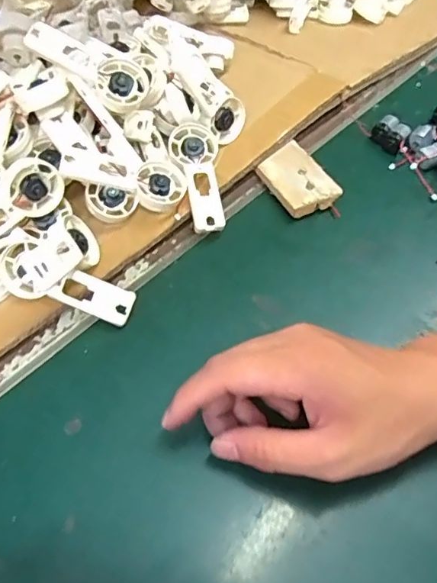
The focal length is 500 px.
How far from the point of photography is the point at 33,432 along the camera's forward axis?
0.31 m

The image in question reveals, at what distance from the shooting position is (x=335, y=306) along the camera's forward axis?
371 millimetres

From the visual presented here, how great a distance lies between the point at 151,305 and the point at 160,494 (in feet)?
0.43

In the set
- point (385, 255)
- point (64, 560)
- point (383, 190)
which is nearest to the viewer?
point (64, 560)

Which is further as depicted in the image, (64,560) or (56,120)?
(56,120)

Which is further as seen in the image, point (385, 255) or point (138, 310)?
point (385, 255)

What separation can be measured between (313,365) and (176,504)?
111mm

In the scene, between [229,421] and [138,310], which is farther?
[138,310]

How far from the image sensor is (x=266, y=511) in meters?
0.29

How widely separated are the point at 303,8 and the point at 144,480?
1.720 feet

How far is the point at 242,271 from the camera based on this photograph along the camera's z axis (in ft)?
1.26

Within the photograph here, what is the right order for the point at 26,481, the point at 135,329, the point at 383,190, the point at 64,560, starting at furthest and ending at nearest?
the point at 383,190 > the point at 135,329 > the point at 26,481 > the point at 64,560

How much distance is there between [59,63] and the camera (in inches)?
14.58

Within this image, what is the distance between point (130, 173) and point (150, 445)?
196 mm

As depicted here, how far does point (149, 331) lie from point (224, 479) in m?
0.11

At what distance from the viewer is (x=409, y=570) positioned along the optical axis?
273 mm

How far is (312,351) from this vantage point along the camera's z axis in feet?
0.87

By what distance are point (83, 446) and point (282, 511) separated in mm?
123

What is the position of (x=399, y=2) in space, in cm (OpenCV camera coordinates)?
(21.9, -35.0, 60.9)

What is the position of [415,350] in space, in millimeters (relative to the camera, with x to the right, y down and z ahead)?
(114, 34, 295)

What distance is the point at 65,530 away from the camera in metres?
0.27

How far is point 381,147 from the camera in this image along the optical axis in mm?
474

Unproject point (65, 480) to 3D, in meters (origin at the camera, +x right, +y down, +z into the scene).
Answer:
(-0.089, 0.109, 0.290)
